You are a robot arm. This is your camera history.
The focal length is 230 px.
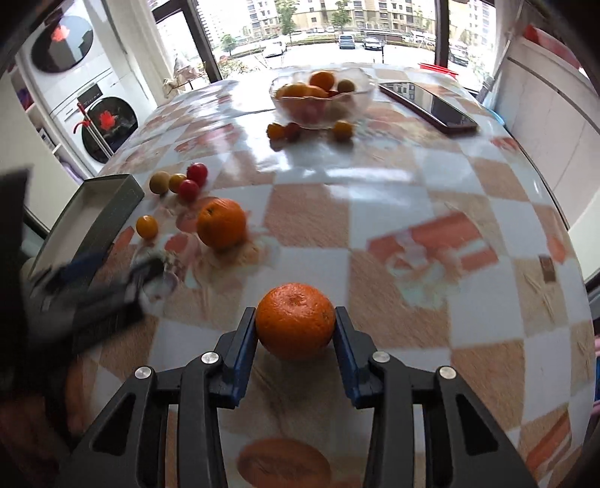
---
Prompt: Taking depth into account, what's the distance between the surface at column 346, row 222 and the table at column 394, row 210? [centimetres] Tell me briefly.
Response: Around 3.9 cm, point to point.

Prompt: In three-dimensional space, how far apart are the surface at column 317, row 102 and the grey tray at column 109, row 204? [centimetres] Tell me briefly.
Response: About 24.8 cm apart.

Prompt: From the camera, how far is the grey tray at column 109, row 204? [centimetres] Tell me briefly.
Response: It's 19.3 cm away.

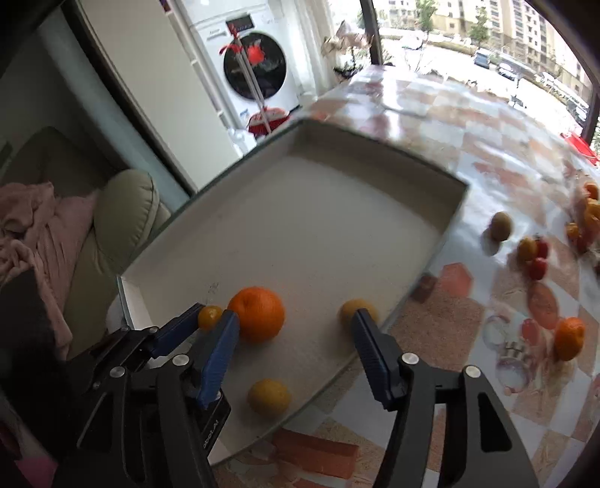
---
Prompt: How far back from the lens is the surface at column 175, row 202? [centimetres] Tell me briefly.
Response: I'd say 87.3 cm.

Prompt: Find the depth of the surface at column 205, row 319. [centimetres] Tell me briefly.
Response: Looks like 15.2 cm.

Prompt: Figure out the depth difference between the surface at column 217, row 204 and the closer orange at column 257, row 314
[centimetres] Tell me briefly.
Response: Around 10.0 cm, I think.

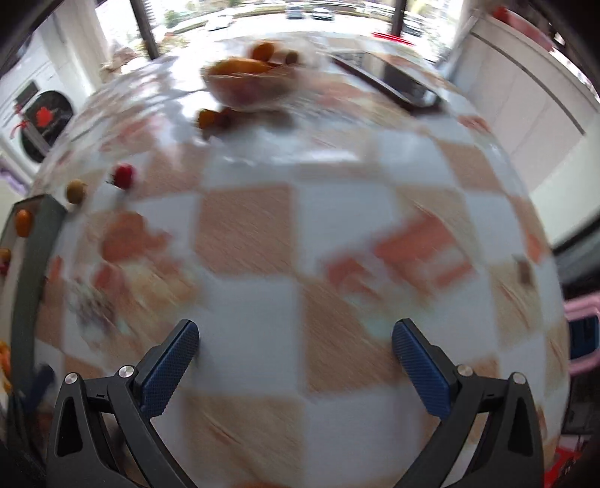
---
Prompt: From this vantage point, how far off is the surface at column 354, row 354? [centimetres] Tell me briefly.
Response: The surface at column 354, row 354 sits about 10.7 cm away.

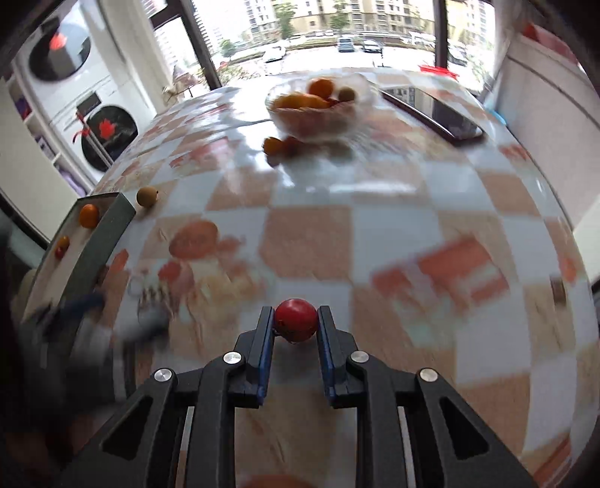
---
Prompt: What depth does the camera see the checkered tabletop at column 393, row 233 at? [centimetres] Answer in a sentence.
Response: The checkered tabletop at column 393, row 233 sits about 14.7 cm away.

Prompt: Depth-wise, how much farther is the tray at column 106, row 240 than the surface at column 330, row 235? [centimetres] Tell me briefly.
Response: 3.8 cm farther.

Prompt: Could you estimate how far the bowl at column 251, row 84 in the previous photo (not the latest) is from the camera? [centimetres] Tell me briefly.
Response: The depth is 14.1 cm.

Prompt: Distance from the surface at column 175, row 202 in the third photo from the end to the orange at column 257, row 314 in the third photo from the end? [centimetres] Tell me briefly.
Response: Best guess: 92.0 cm.

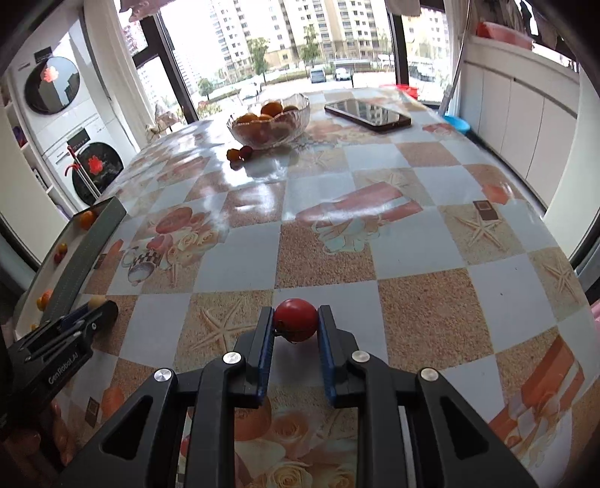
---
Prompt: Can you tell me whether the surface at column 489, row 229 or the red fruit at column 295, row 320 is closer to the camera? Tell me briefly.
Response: That would be the red fruit at column 295, row 320.

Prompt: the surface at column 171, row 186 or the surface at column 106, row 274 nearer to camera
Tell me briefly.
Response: The surface at column 106, row 274.

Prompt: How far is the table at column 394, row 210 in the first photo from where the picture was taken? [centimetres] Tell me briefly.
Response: It's roughly 15.8 cm from the lens.

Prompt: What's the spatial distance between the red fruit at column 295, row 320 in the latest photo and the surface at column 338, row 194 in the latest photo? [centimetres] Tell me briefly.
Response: The distance is about 12.8 cm.

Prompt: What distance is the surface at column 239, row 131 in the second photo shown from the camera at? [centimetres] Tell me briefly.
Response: Somewhere near 108.9 cm.

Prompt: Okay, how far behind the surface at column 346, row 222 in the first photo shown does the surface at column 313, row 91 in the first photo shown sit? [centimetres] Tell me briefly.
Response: About 5.4 cm.

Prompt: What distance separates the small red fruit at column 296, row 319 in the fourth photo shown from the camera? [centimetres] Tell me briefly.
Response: Close to 10.3 cm.

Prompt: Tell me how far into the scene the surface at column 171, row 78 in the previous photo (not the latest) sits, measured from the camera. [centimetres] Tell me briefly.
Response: Estimated at 111.4 cm.

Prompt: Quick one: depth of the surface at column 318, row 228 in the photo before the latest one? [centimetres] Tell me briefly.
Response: Somewhere near 16.2 cm.

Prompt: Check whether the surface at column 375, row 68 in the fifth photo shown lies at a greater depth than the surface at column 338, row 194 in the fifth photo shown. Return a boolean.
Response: true

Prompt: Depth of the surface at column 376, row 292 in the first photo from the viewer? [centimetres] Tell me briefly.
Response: It's roughly 13.1 cm from the lens.

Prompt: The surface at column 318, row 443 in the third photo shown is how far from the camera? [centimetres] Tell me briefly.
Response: Roughly 9.0 cm from the viewpoint.

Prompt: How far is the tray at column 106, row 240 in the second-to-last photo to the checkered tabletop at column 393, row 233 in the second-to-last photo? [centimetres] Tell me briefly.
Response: I'd say 28.2 cm.

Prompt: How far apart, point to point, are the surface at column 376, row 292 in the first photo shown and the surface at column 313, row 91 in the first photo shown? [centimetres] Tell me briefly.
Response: ~22.6 cm

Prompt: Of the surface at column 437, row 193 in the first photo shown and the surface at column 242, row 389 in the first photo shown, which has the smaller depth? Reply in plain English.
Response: Closer: the surface at column 242, row 389 in the first photo shown

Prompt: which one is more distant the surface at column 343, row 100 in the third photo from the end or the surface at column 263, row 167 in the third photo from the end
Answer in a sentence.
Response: It's the surface at column 343, row 100 in the third photo from the end.

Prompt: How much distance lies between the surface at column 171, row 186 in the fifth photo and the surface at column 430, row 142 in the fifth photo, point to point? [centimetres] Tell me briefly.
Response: About 36.1 cm apart.

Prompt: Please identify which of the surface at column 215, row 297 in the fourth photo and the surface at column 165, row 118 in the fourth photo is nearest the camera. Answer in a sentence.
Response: The surface at column 215, row 297 in the fourth photo is in front.

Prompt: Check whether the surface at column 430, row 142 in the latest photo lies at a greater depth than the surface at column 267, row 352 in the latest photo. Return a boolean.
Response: true

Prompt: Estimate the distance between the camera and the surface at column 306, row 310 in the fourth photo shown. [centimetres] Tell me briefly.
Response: 10.6 cm, roughly.

